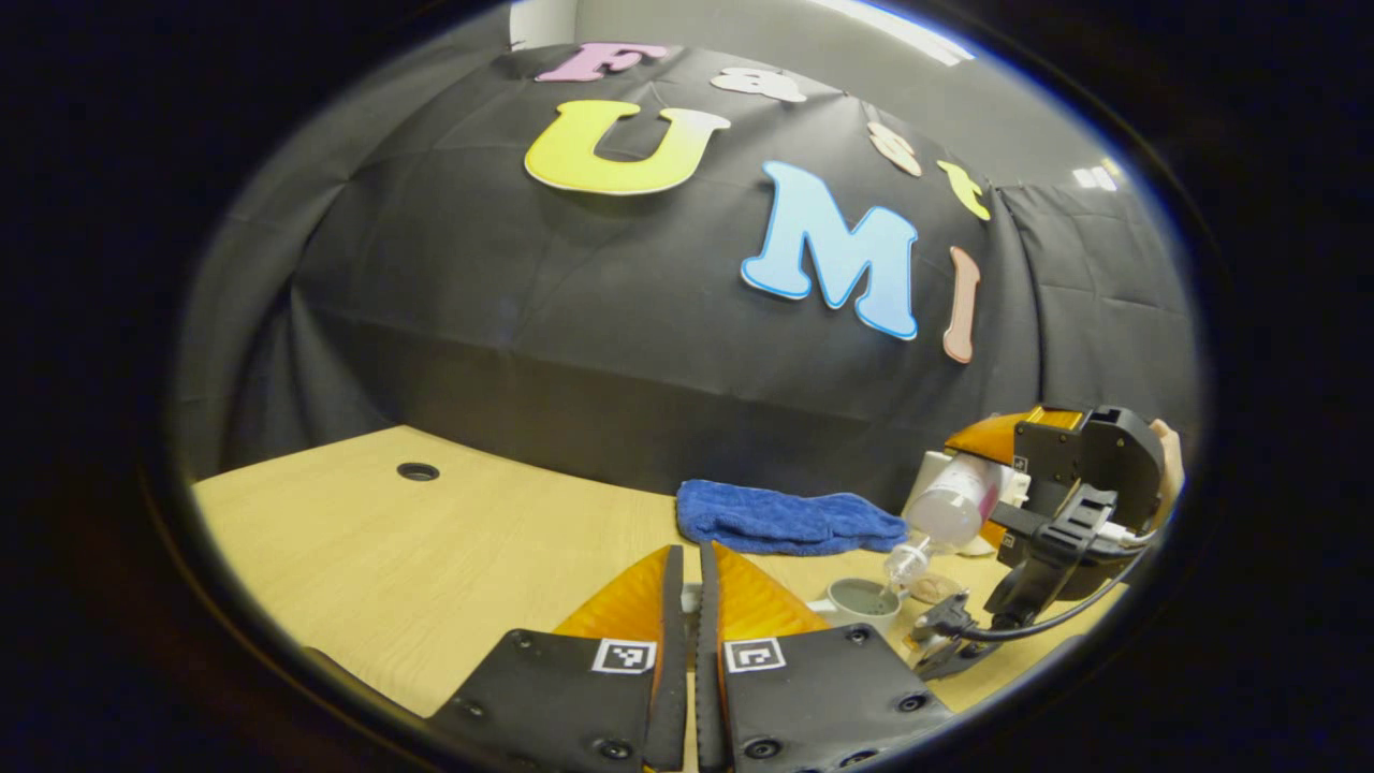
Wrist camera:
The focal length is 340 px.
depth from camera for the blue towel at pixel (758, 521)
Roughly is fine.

40 centimetres.

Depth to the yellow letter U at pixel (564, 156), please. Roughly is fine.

41 centimetres.

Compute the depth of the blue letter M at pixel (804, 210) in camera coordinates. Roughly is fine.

52 centimetres.

